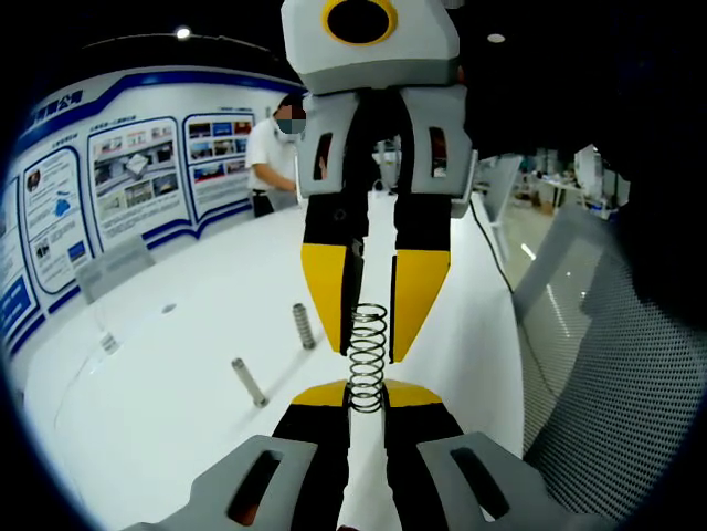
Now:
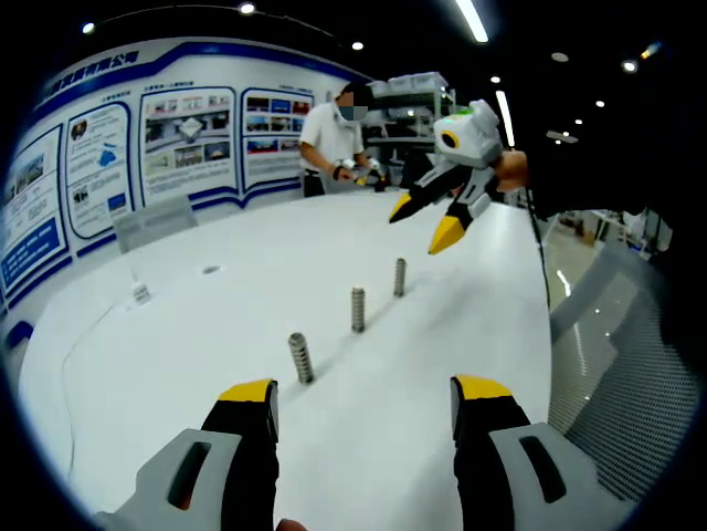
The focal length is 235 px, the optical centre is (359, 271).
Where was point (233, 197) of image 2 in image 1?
[187, 229]
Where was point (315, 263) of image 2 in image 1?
[264, 285]
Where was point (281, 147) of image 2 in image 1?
[227, 171]
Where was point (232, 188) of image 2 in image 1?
[185, 220]
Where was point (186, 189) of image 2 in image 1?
[140, 228]
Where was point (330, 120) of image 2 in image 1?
[272, 136]
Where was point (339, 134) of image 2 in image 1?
[282, 149]
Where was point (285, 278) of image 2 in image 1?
[237, 305]
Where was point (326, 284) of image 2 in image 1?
[276, 305]
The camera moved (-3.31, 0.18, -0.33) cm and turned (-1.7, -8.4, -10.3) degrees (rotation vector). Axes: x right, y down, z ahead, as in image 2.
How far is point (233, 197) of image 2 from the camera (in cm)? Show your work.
Same point in image 1: (187, 229)
Lens distortion: too large to triangulate
Depth ≈ 199.6 cm
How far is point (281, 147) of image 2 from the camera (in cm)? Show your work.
Same point in image 1: (227, 171)
Lens distortion: too large to triangulate
Depth ≈ 221.9 cm
